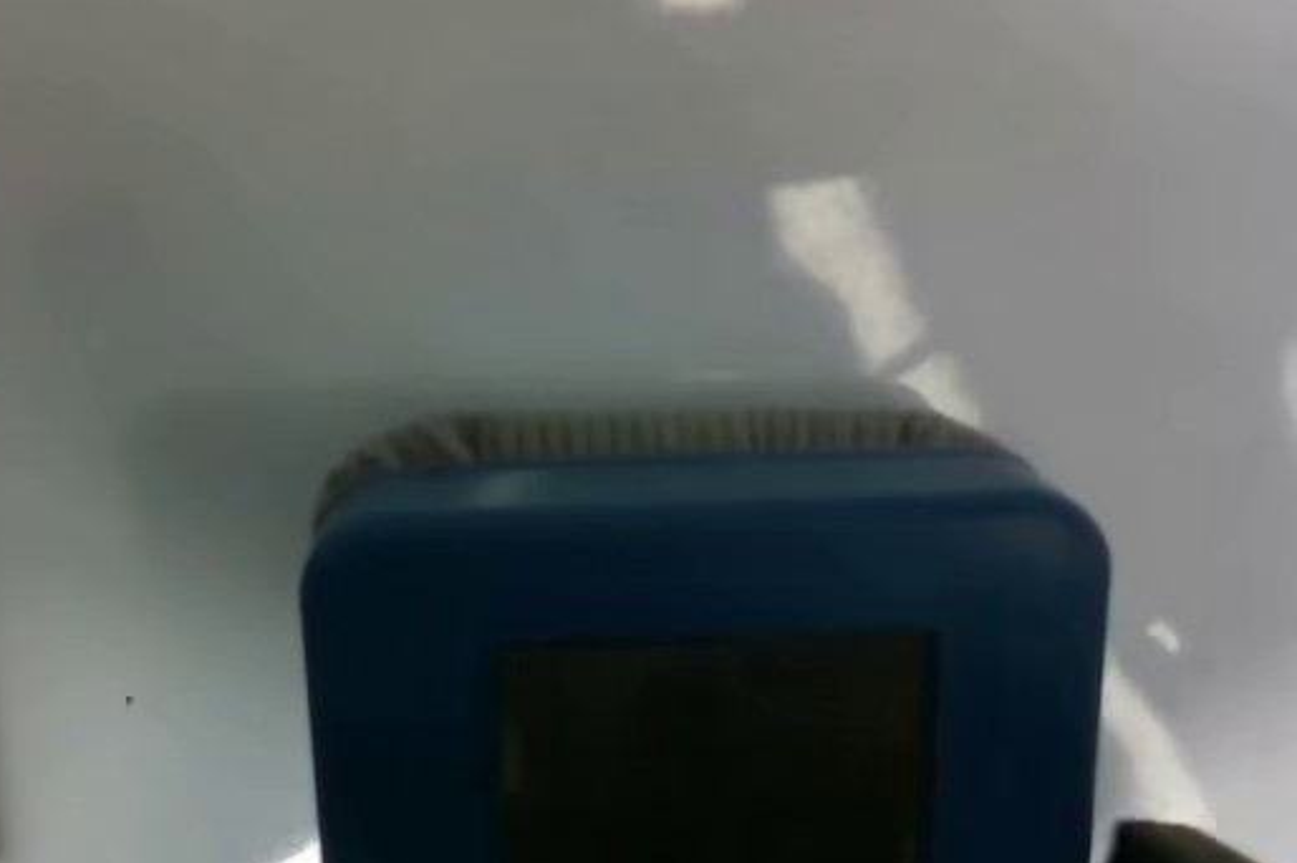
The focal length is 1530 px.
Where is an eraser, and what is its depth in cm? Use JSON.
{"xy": [707, 798], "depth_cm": 10.7}
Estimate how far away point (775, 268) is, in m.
0.124
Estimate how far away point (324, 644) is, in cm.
10.4
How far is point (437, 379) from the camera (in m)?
0.124
